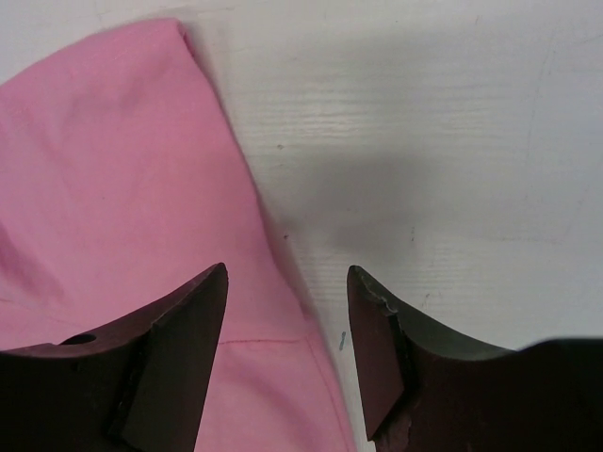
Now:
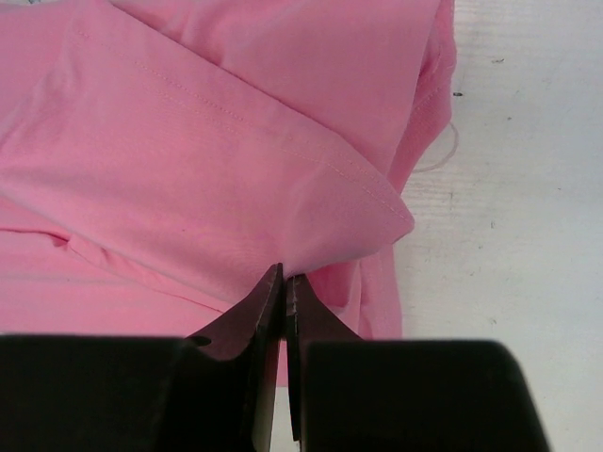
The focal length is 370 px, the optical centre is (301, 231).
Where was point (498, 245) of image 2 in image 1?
out of view
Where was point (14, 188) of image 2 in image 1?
out of view
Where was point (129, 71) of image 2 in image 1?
out of view
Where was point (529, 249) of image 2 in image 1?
out of view
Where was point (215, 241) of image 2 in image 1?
out of view
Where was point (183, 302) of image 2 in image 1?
out of view
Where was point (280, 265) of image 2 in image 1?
moved
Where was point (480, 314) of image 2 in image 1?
out of view
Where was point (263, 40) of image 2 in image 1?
out of view
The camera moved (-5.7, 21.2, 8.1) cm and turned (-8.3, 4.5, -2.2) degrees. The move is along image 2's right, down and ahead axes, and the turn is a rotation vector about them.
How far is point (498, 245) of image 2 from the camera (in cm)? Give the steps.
In image 1: out of view, so can't triangulate
Depth ≈ 20.7 cm
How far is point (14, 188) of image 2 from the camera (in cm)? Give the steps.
In image 1: out of view, so can't triangulate
Depth ≈ 20.9 cm
